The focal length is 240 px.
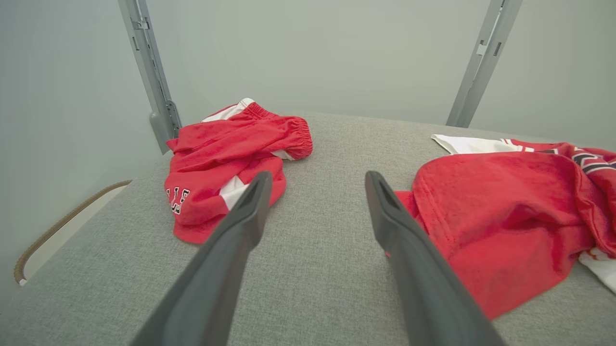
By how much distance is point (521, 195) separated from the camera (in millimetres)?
186

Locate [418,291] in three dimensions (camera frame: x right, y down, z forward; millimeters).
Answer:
(29, 33, 60)

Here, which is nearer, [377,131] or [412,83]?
[377,131]

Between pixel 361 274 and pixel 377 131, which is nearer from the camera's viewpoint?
pixel 361 274

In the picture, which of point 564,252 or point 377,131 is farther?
point 377,131

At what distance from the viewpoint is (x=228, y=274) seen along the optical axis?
6.5 cm

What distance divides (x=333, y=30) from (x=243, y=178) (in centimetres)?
56.6

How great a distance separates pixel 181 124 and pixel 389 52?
2.497ft

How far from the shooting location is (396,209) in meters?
0.083

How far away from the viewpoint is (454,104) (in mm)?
707

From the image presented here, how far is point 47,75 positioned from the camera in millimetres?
424

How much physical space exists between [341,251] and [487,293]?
0.110m

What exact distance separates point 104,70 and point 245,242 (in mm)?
705

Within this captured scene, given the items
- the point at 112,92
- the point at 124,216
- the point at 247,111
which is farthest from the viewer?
the point at 112,92

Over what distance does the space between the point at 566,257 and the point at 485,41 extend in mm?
640

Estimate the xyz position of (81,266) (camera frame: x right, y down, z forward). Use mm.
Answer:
(-204, 91, 202)

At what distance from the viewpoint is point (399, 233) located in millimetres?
75

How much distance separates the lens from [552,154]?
0.225 metres

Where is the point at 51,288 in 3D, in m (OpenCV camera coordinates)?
(-0.223, 0.107, 0.190)

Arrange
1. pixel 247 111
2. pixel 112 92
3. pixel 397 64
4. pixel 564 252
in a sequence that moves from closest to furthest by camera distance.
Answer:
pixel 564 252 → pixel 247 111 → pixel 112 92 → pixel 397 64

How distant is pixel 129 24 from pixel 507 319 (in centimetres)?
89.4

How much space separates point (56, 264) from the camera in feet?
0.689

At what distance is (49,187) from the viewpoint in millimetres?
451
